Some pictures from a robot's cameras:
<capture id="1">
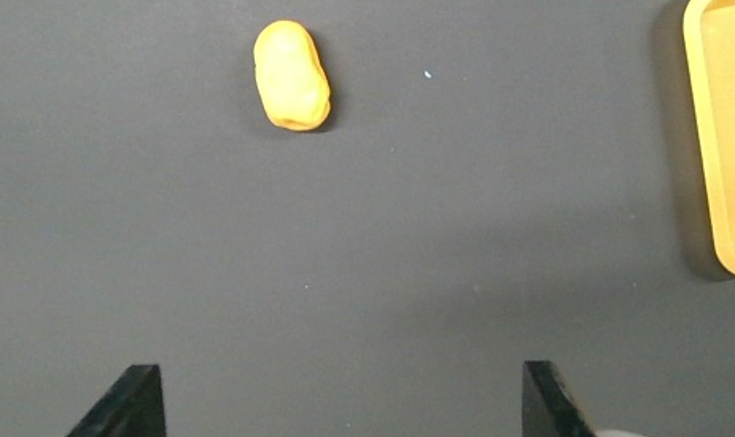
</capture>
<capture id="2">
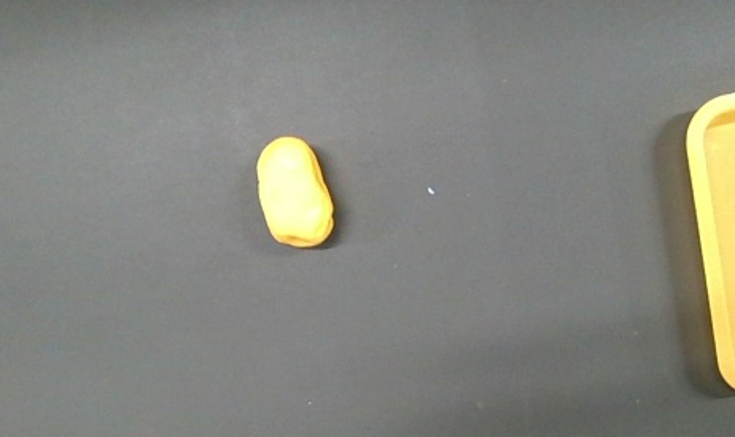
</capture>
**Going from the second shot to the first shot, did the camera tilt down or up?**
down

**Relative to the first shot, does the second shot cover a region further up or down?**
up

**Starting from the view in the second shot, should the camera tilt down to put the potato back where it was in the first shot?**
yes

